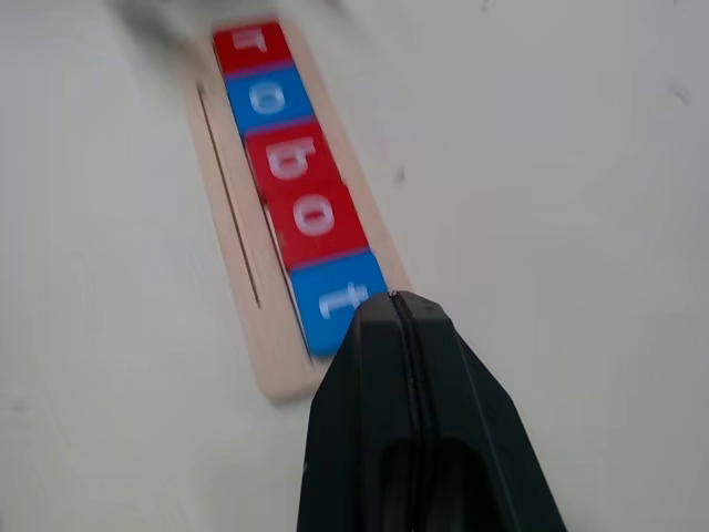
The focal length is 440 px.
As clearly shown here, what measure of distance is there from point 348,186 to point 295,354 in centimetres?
7.0

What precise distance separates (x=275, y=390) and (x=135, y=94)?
15.1 centimetres

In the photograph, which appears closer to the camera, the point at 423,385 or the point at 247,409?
the point at 423,385

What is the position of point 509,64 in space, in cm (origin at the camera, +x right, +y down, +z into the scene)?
(8.2, -10.3, 22.0)

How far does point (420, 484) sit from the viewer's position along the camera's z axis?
0.061m

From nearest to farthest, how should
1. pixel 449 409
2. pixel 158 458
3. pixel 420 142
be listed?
pixel 449 409 < pixel 158 458 < pixel 420 142

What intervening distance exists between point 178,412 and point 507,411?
0.376 feet

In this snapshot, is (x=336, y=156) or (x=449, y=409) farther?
(x=336, y=156)

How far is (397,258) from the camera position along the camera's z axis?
164mm

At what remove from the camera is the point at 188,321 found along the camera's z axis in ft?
0.512

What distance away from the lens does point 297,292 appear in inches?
6.03

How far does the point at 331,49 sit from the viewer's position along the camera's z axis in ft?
0.695

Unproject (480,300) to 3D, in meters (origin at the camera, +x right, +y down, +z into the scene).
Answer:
(0.049, 0.013, 0.163)

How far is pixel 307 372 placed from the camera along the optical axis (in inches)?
5.73

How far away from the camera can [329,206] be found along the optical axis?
6.72 inches

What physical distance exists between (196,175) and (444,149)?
0.107 metres

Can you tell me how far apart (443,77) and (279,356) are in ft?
0.510

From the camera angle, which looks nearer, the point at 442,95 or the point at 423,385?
the point at 423,385

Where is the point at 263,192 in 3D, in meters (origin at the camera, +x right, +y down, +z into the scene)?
(-0.034, -0.029, 0.172)

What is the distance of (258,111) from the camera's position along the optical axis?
0.190 m

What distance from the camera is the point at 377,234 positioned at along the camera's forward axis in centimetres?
16.7

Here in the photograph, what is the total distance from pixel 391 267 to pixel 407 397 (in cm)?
10.1

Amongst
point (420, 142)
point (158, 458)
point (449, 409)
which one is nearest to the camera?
point (449, 409)
